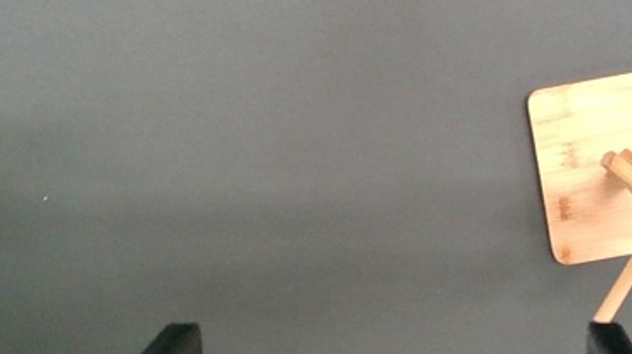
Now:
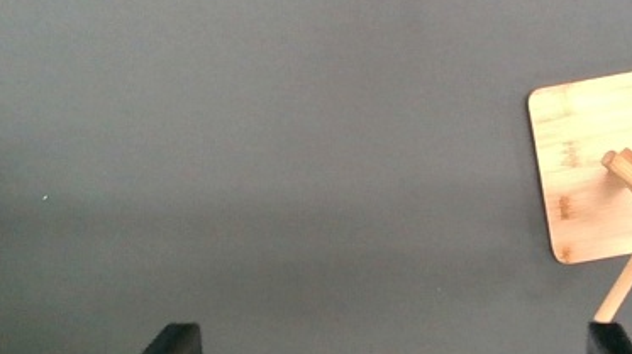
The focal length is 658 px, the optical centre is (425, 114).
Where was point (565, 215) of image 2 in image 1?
[564, 216]
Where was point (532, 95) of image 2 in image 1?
[532, 96]
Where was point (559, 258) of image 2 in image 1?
[559, 258]
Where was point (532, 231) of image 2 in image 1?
[532, 231]
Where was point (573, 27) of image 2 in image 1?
[573, 28]
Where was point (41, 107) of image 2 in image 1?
[41, 108]
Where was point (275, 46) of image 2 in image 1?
[275, 47]
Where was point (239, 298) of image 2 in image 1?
[239, 299]
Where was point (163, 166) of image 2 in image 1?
[163, 167]
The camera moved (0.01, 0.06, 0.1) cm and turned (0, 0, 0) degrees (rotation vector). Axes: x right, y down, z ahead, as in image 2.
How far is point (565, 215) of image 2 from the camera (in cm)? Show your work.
In image 1: (564, 216)
Lens distortion: small
Corrected for the turn = (564, 216) rotated by (0, 0, 0) degrees = (564, 216)
Parallax in x = 564 - 565 = -1 px, too small to triangulate
Depth ≈ 58.5 cm
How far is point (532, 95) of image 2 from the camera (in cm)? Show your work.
In image 1: (532, 96)
Lens distortion: small
Corrected for the turn = (532, 96) rotated by (0, 0, 0) degrees = (532, 96)
Parallax in y = 96 - 95 = 1 px, too small to triangulate
Depth ≈ 56.8 cm
